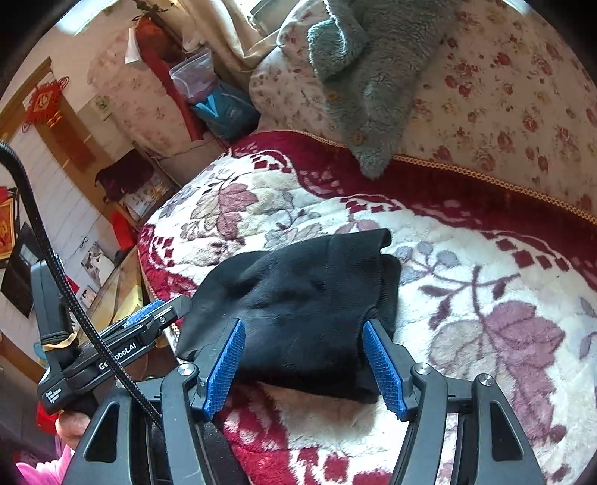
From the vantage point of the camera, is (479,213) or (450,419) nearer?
(450,419)

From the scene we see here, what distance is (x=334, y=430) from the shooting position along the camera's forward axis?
0.16 meters

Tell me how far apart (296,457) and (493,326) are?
210 millimetres

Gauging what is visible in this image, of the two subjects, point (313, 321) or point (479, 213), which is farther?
point (479, 213)

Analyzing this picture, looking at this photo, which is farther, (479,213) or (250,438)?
(479,213)

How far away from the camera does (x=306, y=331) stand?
0.16m

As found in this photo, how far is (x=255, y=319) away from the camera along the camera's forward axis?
21.9cm

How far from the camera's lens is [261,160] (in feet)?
1.62

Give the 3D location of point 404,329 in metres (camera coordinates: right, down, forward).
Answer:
(0.095, 0.059, 0.189)

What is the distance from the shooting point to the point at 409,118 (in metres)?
0.30

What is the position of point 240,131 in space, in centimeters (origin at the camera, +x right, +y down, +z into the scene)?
(-26.6, -59.9, 88.7)

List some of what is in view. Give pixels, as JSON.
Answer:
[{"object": "black cable", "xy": [56, 269]}]

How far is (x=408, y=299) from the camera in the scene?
0.21 m

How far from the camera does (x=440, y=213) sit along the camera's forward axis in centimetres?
27.5

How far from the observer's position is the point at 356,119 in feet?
1.20

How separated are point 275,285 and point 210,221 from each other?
0.29 meters

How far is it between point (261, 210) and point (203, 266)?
160 mm

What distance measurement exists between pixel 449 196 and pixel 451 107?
5.96 inches
